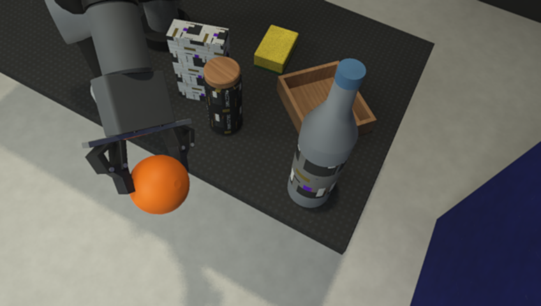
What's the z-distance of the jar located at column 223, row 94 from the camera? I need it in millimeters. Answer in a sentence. Its depth is about 580 millimetres.
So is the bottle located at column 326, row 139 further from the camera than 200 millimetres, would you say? yes
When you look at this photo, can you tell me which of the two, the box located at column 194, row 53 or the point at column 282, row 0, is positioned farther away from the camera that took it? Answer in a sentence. The farther one is the point at column 282, row 0.
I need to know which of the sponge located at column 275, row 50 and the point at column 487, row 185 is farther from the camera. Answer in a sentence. The farther one is the point at column 487, row 185.
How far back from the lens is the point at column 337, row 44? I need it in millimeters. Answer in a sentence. I'd say 829 millimetres.
